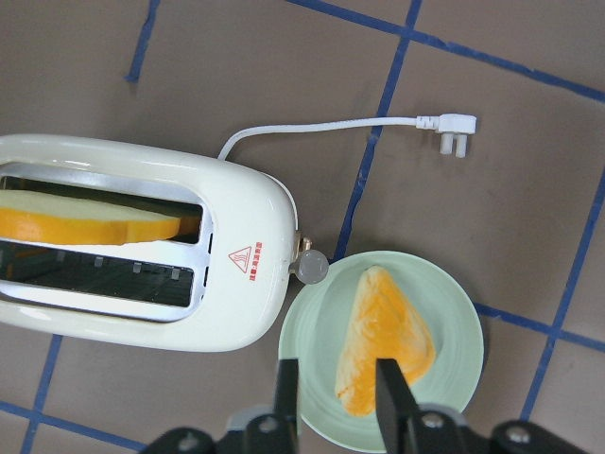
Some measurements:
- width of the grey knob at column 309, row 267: 2.3 centimeters
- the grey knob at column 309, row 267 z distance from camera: 30.4 centimeters
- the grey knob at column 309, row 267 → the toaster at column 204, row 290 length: 7.2 centimeters
